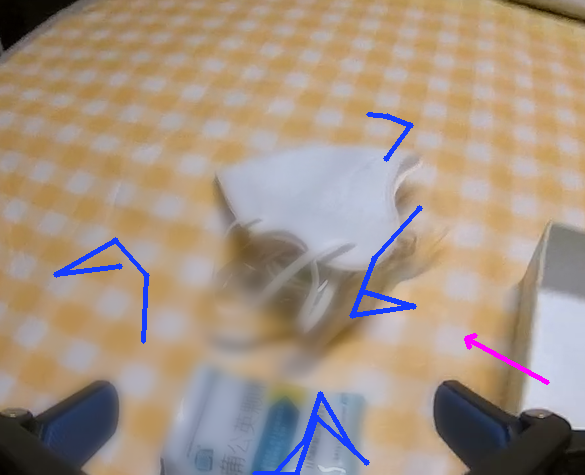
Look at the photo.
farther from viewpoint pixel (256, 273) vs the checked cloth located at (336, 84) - the checked cloth located at (336, 84)
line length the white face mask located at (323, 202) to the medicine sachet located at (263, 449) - 12.7cm
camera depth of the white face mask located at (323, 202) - 25.6cm
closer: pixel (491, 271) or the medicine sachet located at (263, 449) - the medicine sachet located at (263, 449)
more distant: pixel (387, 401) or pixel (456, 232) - pixel (456, 232)
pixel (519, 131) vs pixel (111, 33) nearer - pixel (519, 131)
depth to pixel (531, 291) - 23.2cm
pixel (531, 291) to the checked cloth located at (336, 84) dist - 24.2cm
